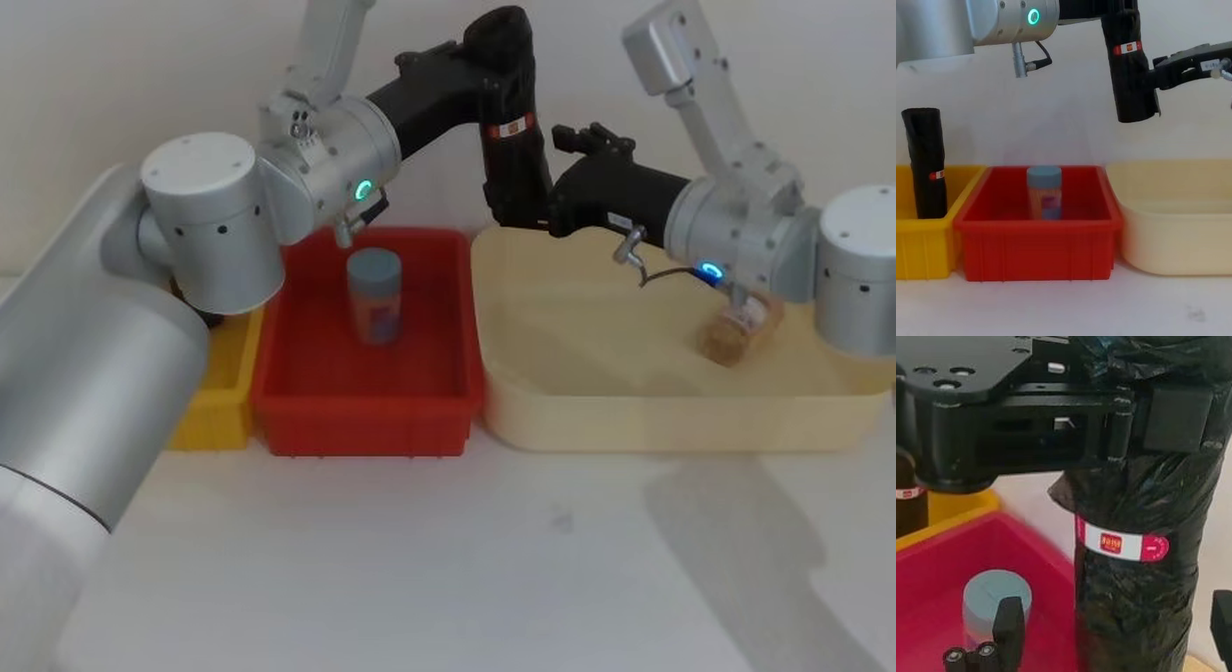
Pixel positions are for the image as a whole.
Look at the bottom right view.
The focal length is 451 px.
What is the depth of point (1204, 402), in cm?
12.1
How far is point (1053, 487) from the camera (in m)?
0.155
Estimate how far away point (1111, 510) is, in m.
0.141
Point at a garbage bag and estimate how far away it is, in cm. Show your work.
Pixel: (1150, 509)
Opposite edges: (1051, 496), (1207, 514)
Span in the image = √((1207 − 1051)² + (514 − 496)²) = 157 px
Physical span ≈ 5.2 cm
Distance = focal length × physical span ÷ span in the image = 451 × 5.2 ÷ 157 = 14.9 cm
